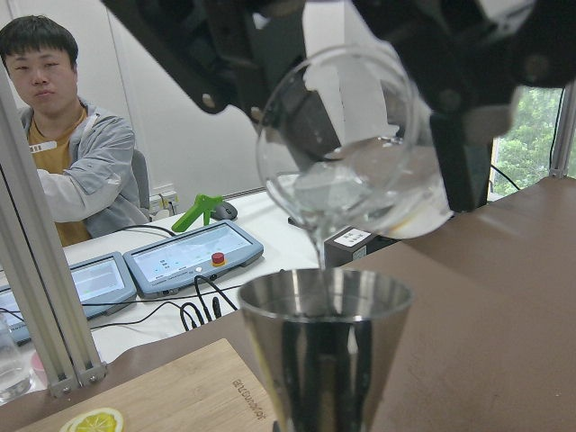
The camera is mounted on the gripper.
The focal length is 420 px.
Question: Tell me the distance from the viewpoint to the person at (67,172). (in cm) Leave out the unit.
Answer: 112.4

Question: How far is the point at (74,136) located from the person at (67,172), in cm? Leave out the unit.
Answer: 13.0

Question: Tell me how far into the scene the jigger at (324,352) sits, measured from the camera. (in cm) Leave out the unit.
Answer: 9.6

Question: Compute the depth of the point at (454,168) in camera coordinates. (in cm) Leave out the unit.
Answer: 13.0

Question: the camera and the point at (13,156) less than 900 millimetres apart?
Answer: yes

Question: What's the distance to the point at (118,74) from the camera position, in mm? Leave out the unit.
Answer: 2269

